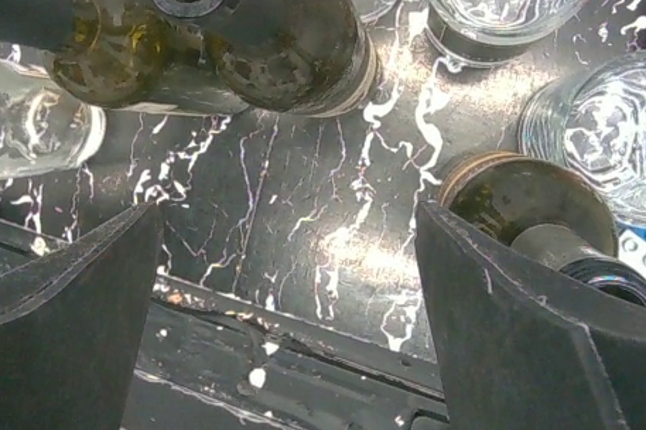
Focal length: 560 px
hand right of the wine bottle near (116, 54)?
A. Yes B. No
=> A
Is the dark bottle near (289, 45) displaced by more than 1 cm from the gripper's pointing axis?
A. No B. Yes
=> B
Would 30 cm of travel straight ahead put the fingertips short of the wine bottle near (116, 54)?
A. Yes B. No
=> B
